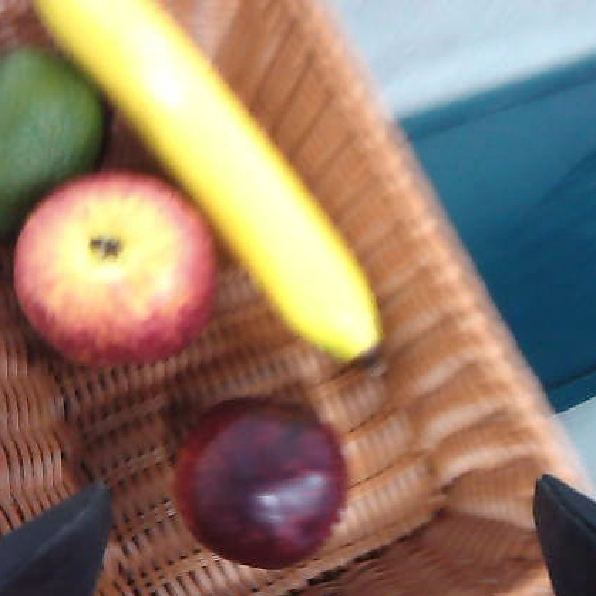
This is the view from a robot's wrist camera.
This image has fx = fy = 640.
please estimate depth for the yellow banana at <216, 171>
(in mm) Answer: 258 mm
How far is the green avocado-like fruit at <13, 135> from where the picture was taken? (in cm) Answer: 24.1 cm
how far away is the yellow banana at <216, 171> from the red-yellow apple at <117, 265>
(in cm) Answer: 6.4 cm
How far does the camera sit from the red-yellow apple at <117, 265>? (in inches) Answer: 8.6 in
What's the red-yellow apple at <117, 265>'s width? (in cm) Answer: 6.9 cm
